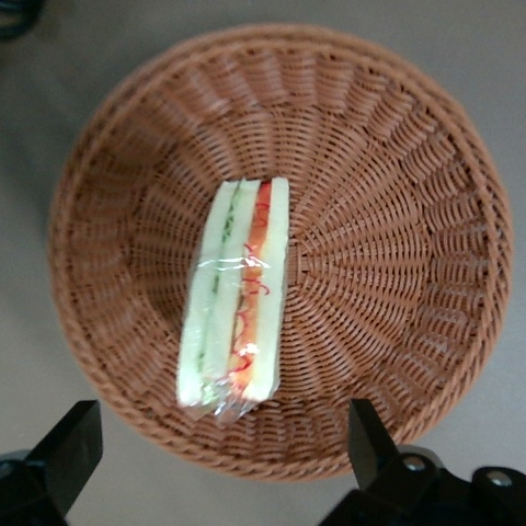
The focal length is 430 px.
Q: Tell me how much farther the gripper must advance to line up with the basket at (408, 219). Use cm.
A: 14.5
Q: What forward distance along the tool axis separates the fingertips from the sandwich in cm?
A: 7.4
